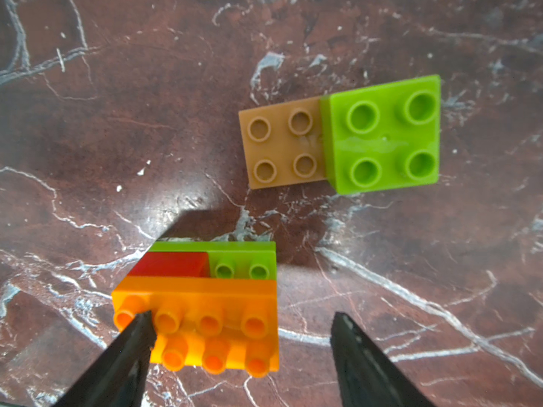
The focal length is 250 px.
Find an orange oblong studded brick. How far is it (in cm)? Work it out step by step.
Position in the image: (198, 311)
Edge pixels: (115, 323), (277, 329)
Apparent span = √((277 - 115)² + (329 - 323)²) = 162 px
True span ≈ 6.2 cm
Depth = focal length · true span / apparent span = 250 · 6.2 / 162 = 9.6 cm
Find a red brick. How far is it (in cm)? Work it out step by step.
Position in the image: (175, 264)
Edge pixels: (137, 263), (208, 264)
Apparent span = √((208 - 137)² + (264 - 263)²) = 71 px
True span ≈ 3.3 cm
Depth = focal length · true span / apparent span = 250 · 3.3 / 71 = 11.6 cm
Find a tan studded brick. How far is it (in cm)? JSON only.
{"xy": [279, 142], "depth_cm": 10.4}
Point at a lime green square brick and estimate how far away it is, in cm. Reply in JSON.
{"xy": [386, 134], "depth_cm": 8.0}
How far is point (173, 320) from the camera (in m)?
0.096
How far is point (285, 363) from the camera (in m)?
0.144
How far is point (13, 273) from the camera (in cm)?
15.3
